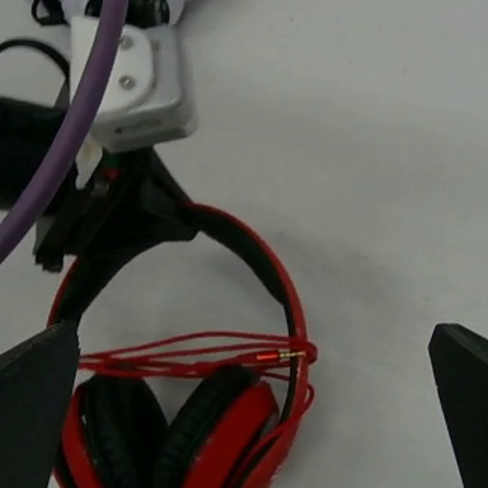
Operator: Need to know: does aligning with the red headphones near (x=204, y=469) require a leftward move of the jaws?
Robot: yes
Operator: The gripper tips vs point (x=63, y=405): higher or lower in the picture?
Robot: higher
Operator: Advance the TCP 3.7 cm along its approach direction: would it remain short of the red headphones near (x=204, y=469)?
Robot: no
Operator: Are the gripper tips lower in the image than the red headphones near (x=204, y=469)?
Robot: no
